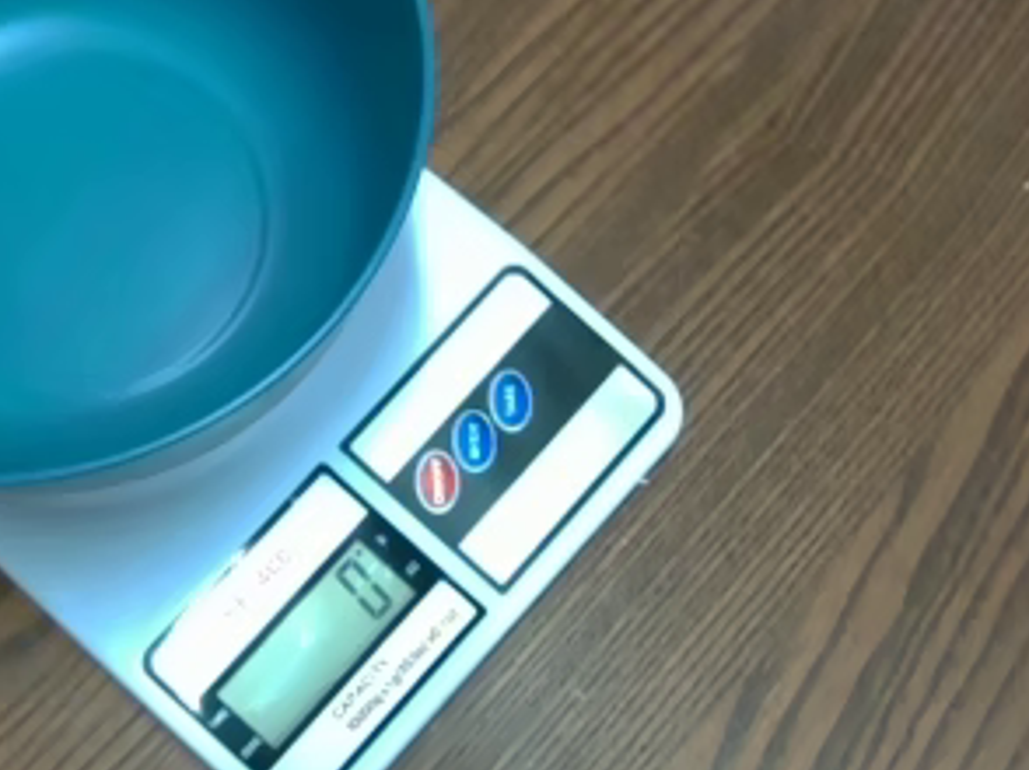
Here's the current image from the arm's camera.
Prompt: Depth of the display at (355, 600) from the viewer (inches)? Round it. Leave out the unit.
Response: 11

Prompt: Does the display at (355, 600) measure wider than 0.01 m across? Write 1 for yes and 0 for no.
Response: 1

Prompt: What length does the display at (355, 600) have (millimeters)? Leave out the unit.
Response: 52

